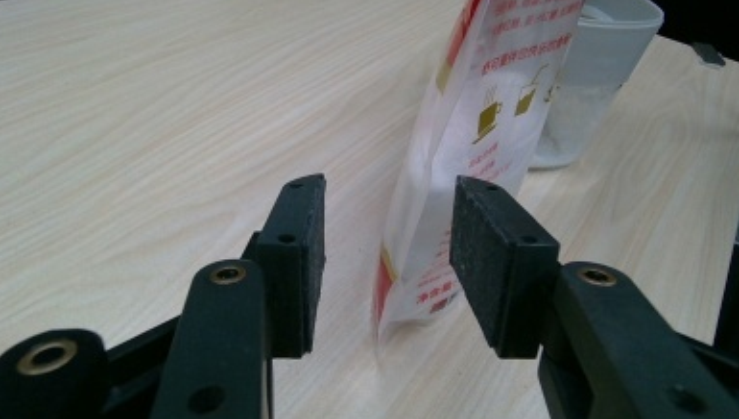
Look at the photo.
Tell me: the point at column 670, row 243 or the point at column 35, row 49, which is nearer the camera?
The point at column 670, row 243
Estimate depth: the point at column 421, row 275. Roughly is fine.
160 millimetres
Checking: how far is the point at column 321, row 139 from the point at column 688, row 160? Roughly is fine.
279 millimetres
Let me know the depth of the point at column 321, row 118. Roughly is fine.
305 millimetres
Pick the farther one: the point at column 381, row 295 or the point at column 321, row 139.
The point at column 321, row 139
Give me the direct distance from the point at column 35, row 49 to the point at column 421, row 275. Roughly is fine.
371 millimetres
